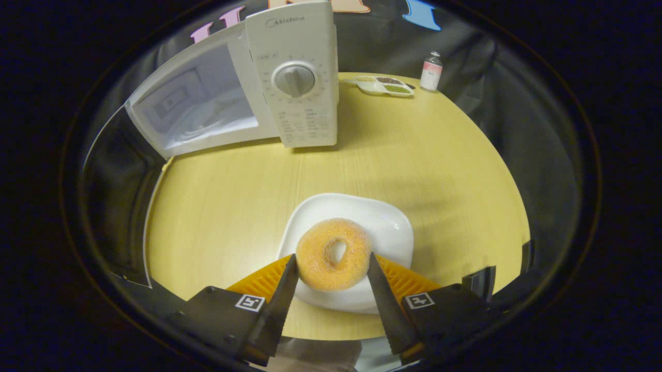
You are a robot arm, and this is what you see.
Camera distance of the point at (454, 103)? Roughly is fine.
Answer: 0.48 metres.
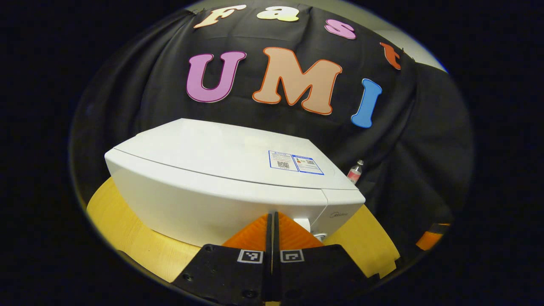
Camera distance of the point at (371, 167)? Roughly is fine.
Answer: 0.65 metres.
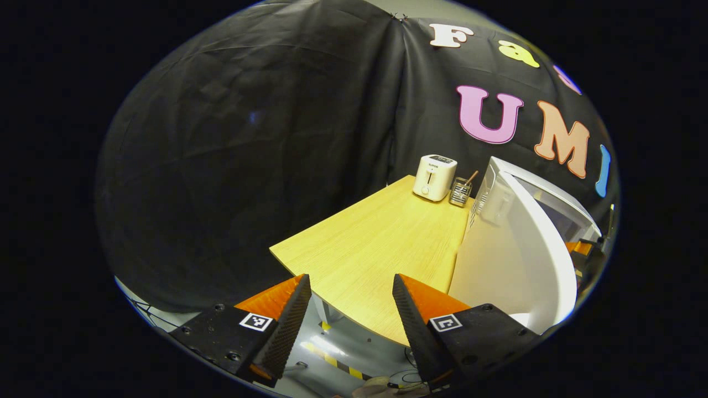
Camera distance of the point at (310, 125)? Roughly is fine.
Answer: 0.50 metres.
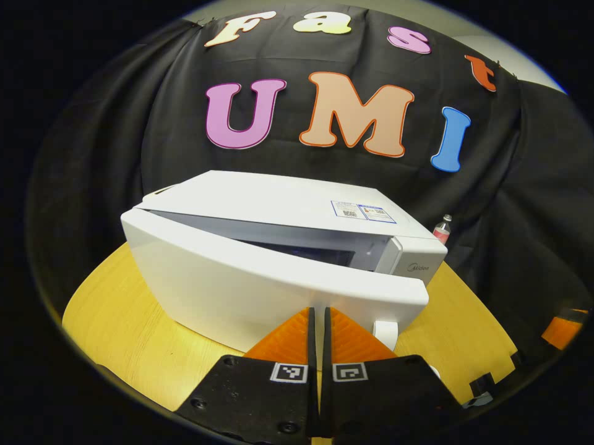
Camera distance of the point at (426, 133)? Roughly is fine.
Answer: 0.50 metres.
